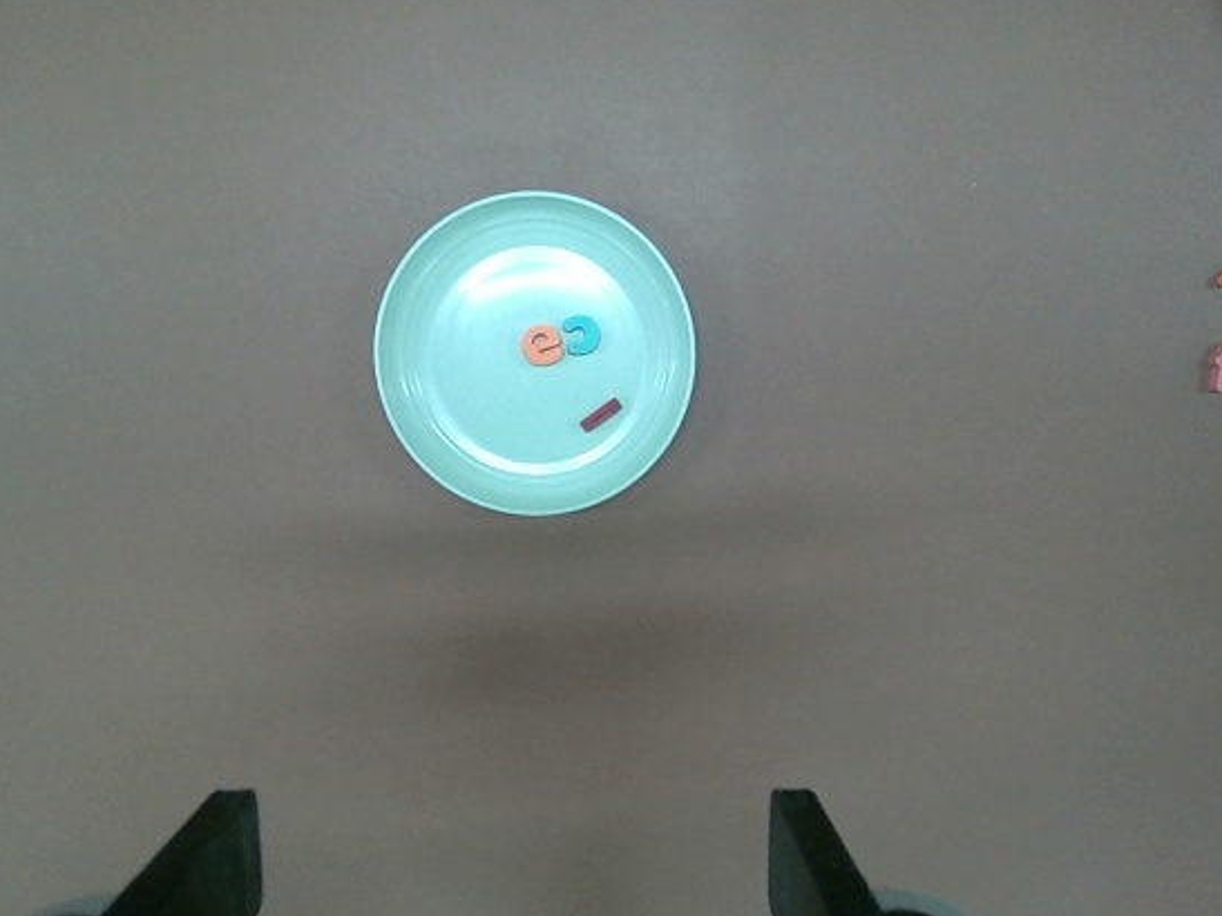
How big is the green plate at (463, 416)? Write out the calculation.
True size ≈ 19.7 cm
Edges: (535, 193), (535, 514)
Apparent size = 514 − 193 = 321 px
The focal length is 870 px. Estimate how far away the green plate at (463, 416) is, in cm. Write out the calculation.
Depth = focal length × true size / apparent size = 870 × 19.7 / 321 = 53.4 cm
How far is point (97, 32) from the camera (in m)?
0.524
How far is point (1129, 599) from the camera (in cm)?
58.1
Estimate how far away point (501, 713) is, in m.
0.600
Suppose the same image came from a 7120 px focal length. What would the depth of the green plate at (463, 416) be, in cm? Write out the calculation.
Depth = focal length × true size / apparent size = 7120 × 19.7 / 321 = 437.0 cm
